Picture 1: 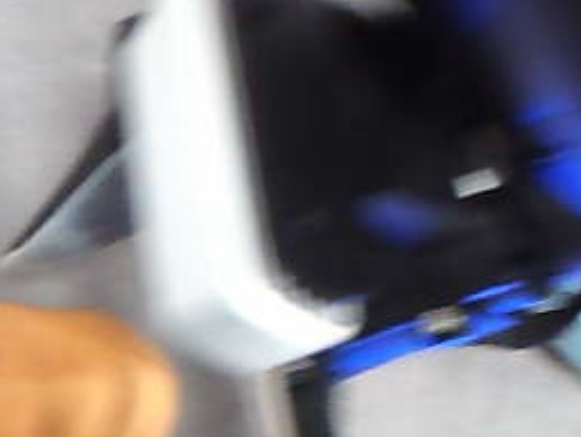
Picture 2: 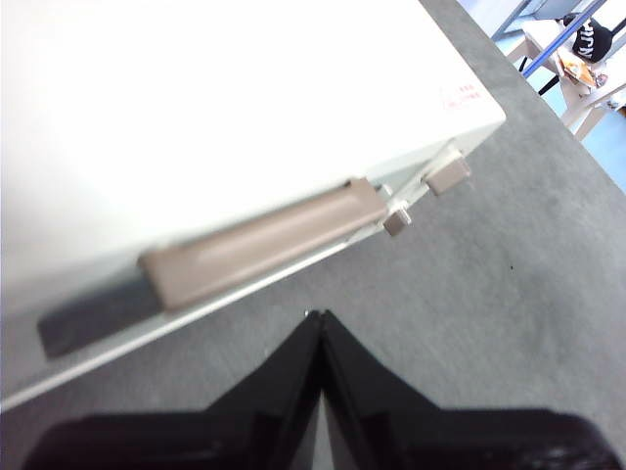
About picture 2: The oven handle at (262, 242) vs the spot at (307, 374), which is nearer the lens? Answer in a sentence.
The spot at (307, 374) is closer.

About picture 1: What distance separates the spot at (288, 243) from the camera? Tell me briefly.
Estimated at 6.7 inches.

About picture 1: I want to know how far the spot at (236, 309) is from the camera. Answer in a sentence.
I'd say 6.6 inches.

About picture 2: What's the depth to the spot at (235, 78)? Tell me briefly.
Depth: 9.6 inches.

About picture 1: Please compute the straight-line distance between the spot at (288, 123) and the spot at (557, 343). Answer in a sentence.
The distance is about 9.7 inches.

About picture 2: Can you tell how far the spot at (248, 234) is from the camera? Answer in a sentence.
It's roughly 8.6 inches from the lens.

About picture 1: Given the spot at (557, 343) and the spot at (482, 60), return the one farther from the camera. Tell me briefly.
Looks like the spot at (557, 343).

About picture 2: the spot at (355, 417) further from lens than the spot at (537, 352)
No.

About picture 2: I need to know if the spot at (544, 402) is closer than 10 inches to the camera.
No.

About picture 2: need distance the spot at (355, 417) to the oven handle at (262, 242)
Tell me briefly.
About 5.9 inches apart.

